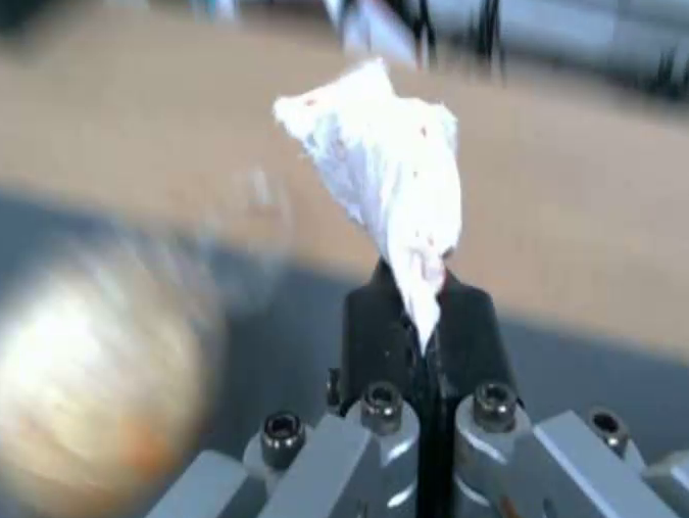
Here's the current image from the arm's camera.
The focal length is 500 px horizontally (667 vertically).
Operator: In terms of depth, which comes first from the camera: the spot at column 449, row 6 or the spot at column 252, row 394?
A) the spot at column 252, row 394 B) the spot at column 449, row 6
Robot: A) the spot at column 252, row 394
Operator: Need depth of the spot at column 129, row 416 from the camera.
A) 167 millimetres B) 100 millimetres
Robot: A) 167 millimetres
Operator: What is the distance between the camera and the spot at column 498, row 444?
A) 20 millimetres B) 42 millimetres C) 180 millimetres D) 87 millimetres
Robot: D) 87 millimetres
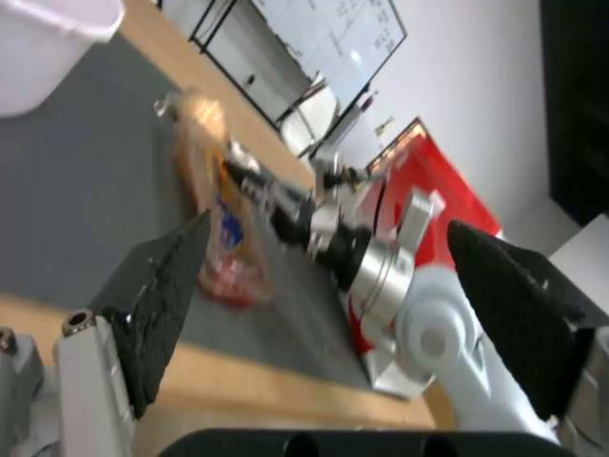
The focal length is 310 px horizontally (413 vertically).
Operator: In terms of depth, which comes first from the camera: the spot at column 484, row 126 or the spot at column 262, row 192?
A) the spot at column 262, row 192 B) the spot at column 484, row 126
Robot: A) the spot at column 262, row 192
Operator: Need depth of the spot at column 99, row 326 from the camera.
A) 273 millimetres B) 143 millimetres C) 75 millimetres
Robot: C) 75 millimetres
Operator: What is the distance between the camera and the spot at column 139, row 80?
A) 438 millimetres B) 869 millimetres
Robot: A) 438 millimetres
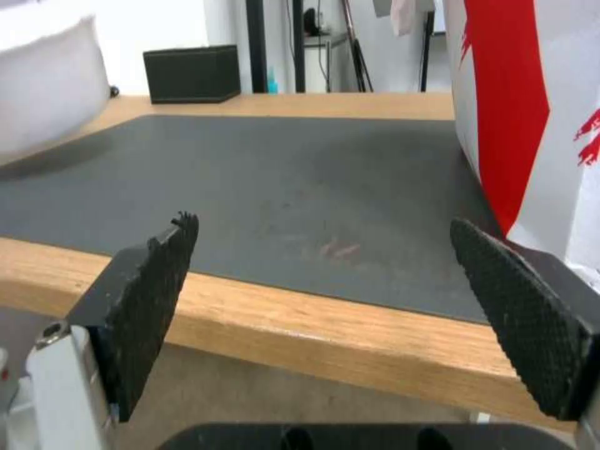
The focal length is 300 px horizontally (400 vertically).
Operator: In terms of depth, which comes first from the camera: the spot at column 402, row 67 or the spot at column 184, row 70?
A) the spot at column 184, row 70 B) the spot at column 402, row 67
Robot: A) the spot at column 184, row 70
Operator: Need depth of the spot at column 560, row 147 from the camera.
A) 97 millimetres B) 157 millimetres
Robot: B) 157 millimetres
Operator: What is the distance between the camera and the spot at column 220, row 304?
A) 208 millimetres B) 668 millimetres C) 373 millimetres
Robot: A) 208 millimetres
